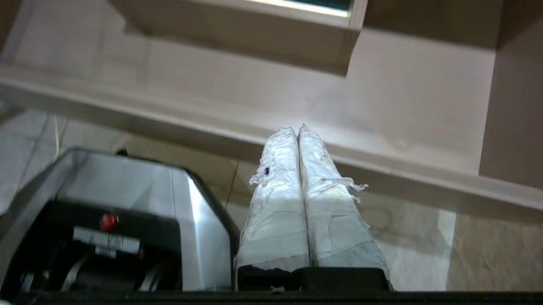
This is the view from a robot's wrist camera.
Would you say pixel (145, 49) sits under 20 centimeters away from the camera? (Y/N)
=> N
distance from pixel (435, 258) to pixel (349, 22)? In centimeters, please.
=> It's about 59.8 centimeters.
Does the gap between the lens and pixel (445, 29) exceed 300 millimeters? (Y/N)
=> Y
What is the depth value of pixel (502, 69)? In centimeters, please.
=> It's 44.5 centimeters away.
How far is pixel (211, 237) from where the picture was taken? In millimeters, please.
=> Around 467 millimeters.
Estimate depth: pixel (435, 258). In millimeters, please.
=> About 660 millimeters from the camera.
